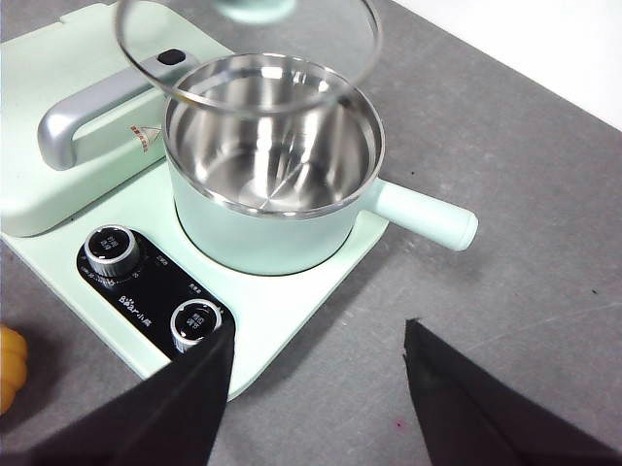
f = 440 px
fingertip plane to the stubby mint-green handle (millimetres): 195
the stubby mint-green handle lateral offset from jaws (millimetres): 87 to the right
